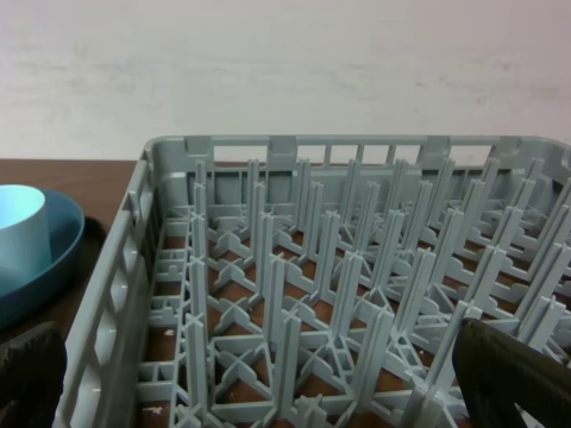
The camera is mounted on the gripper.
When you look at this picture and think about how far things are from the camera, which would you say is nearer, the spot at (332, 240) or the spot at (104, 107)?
Checking the spot at (332, 240) against the spot at (104, 107), the one with less depth is the spot at (332, 240).
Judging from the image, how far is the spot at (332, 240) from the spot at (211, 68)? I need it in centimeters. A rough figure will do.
The 3D distance between the spot at (332, 240) and the spot at (211, 68) comes to 34 centimeters.
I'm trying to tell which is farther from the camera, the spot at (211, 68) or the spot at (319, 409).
Checking the spot at (211, 68) against the spot at (319, 409), the farther from the camera turns out to be the spot at (211, 68).
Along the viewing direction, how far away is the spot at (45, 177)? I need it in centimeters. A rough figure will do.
The distance from the camera to the spot at (45, 177) is 53 centimeters.
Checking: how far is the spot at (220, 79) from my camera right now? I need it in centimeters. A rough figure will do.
From where the picture was taken, the spot at (220, 79) is about 55 centimeters away.
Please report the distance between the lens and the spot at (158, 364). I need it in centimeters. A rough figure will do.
The estimated depth of the spot at (158, 364) from the camera is 26 centimeters.
